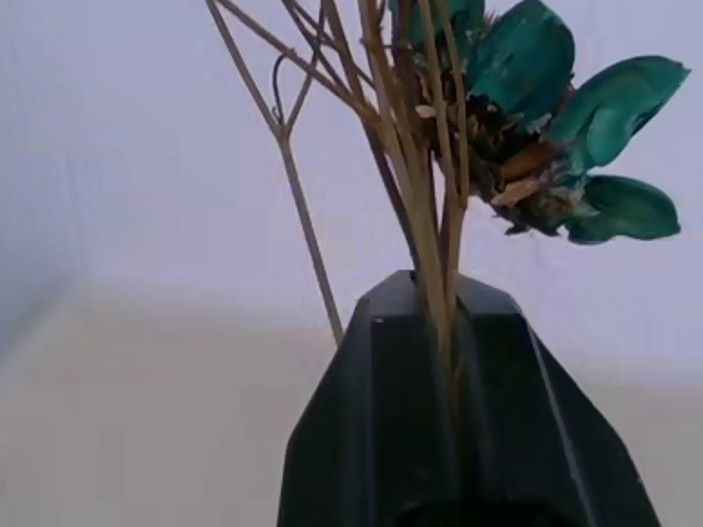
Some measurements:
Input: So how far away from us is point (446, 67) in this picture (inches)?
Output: around 3.8 inches
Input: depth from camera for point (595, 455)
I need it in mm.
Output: around 68 millimetres
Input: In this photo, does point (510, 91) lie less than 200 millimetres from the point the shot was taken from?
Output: yep
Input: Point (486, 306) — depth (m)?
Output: around 0.088 metres
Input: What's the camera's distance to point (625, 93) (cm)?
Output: around 9.4 centimetres
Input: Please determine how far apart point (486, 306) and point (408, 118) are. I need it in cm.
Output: around 2.8 centimetres
